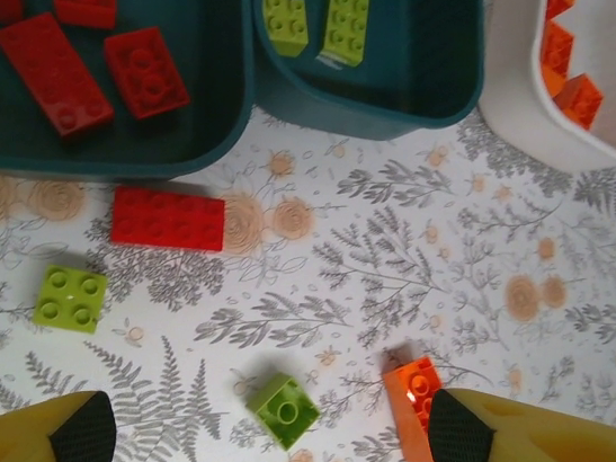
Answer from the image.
Prompt: Placing a thin print of this photo face up on a lightbox and looking down, which side would the orange brick at (412,384) appear on: right or left?
(A) right
(B) left
Response: (A)

Prompt: If a robot told to pick up whichever of the lime brick at (347,15) or the small green brick at (70,302) is on the right grabbed the wrong one, which did it grab?
(A) the lime brick
(B) the small green brick
Response: (B)

Prompt: Which word wrongly describes where the orange brick at (412,384) is relative to the small green brick at (70,302), right or left?
(A) left
(B) right
Response: (A)

